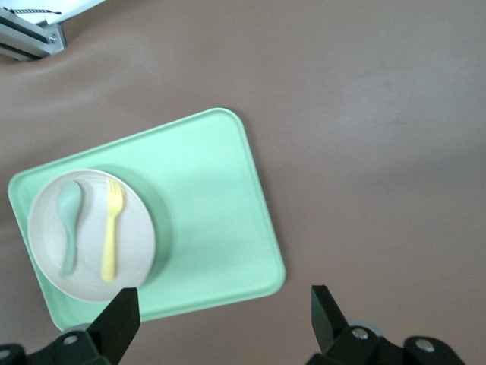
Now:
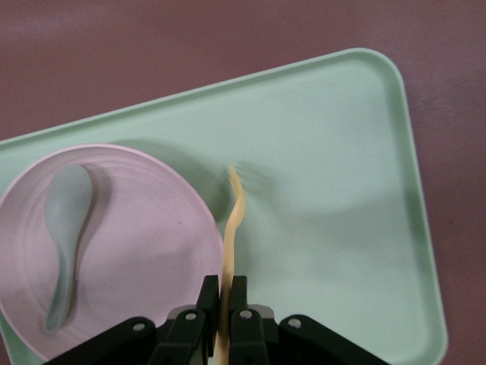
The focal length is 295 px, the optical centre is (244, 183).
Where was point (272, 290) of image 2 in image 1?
[187, 247]
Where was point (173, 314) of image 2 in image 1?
on the gripper
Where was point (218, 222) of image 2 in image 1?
[153, 209]
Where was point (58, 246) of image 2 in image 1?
[65, 227]
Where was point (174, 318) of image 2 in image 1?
on the gripper
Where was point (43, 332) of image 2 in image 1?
[60, 278]
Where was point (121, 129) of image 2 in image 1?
[96, 159]
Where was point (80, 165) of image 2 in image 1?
[75, 181]
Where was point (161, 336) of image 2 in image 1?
on the gripper
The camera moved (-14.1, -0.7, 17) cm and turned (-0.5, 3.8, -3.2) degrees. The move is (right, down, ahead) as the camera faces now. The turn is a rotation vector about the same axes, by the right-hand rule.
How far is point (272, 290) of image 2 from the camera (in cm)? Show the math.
Same point in image 1: (187, 247)
Lens distortion: small
Corrected for the turn = (187, 247) rotated by (0.5, -3.8, 3.2) degrees = (163, 241)
Shift in x = 163 - 272 = -109 px
Pixels from centre = 163 - 244 = -81 px
Depth = (focal length * move right - pixels from centre * move ahead) / shift = (295 * (-14.1) - (-81) * 17) / (-109) = (-4159.5 - (-1377)) / (-109) = -2782.5 / (-109) = 25.5 cm
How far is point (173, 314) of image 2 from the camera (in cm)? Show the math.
Same point in image 1: it moves with the camera, so can't triangulate
Depth ≈ 12.6 cm
